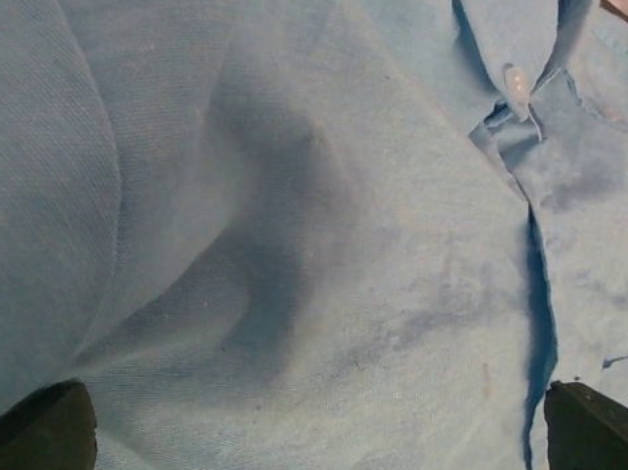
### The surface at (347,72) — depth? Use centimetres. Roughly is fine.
15 centimetres.

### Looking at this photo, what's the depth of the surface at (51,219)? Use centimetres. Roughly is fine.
10 centimetres.

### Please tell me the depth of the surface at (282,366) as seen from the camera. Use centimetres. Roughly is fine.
13 centimetres.

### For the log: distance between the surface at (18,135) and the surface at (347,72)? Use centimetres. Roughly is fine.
9 centimetres.

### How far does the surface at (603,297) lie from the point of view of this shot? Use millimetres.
275 millimetres.

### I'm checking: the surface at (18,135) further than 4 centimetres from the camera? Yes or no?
Yes.

